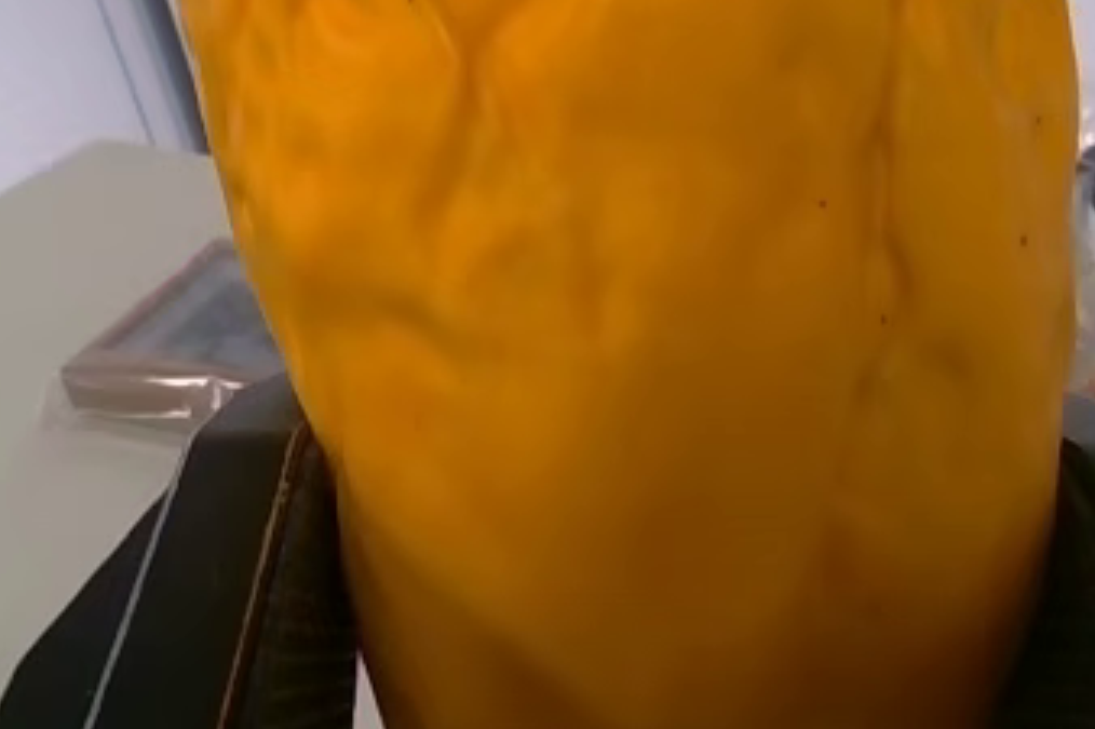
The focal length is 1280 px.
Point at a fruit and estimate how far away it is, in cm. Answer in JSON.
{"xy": [630, 231], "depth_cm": 5.9}
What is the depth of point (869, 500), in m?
0.06
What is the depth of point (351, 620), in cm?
7.7
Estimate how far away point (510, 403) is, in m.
0.06
